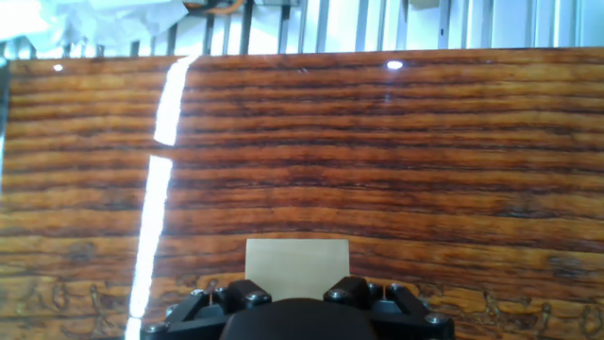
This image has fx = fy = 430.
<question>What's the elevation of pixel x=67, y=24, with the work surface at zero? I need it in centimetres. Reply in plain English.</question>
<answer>It's 2.3 cm up.</answer>
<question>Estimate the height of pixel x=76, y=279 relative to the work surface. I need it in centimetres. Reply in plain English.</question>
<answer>Its height is 0.0 cm.</answer>
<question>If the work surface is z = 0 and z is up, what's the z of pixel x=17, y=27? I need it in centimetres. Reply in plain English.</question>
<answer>Its height is 2.3 cm.</answer>
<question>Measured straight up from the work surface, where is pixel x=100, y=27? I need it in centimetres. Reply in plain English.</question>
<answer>It's 1.7 cm up.</answer>
